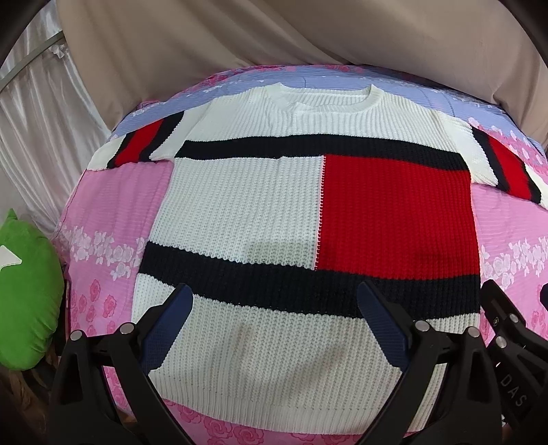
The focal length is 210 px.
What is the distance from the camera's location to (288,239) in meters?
0.219

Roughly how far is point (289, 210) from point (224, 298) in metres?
0.118

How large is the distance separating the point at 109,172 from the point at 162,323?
18.43 inches

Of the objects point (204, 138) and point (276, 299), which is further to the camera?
point (204, 138)

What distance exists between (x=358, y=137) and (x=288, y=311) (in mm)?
249

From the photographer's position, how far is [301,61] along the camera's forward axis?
1.459 feet

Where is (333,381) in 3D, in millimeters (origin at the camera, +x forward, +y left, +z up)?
(146, -54, -140)

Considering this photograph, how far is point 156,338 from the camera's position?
6.8 centimetres

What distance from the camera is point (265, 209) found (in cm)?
24.1

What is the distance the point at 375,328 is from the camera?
86 millimetres

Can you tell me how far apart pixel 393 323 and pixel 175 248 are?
0.236 meters

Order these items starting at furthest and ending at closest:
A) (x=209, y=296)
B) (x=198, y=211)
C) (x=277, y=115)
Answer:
(x=277, y=115), (x=198, y=211), (x=209, y=296)

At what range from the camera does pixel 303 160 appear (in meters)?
0.265

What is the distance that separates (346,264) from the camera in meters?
0.197

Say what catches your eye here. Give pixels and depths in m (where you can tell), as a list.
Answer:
- green cushion [27,294]
- beige sheet [274,34]
- knitted sweater [274,212]: 0.237 m
- pink flowered bedspread [113,205]: 0.311 m

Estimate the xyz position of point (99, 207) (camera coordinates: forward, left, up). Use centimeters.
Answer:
(32.2, 35.2, 3.6)

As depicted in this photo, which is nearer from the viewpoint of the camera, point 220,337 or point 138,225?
point 220,337

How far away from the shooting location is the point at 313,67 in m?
0.423
